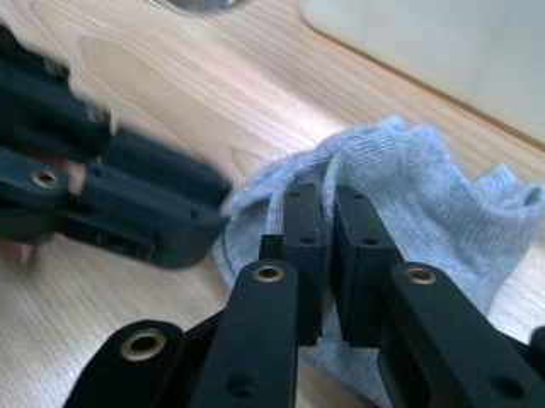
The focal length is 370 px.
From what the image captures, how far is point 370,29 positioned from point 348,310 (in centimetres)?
14.0

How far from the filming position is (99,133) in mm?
117

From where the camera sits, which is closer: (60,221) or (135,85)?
(60,221)

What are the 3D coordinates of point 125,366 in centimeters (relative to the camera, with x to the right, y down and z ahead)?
(-2.1, 2.3, 5.4)

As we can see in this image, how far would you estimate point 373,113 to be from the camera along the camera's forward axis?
165 millimetres

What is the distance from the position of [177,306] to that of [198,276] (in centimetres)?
1.2

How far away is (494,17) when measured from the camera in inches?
4.81

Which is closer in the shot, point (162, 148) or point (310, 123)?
point (162, 148)

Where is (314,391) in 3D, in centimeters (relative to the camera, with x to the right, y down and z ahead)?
(1.3, 5.7, 11.1)

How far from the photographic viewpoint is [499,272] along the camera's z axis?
3.74 inches

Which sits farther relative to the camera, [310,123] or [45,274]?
[310,123]

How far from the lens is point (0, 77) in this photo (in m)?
0.106

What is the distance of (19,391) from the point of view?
0.121 metres

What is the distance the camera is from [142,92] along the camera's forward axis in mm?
187

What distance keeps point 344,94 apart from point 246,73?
2.01 inches

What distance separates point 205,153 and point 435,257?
0.105 meters

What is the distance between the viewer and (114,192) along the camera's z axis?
0.094m
